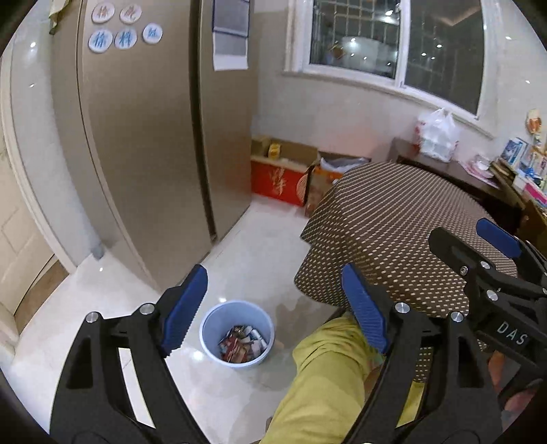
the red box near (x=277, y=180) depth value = 1.49 m
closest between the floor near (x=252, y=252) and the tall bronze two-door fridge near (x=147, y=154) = the tall bronze two-door fridge
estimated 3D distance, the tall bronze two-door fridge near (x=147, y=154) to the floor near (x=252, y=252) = 0.79 m
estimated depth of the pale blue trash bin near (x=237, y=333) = 0.73 m
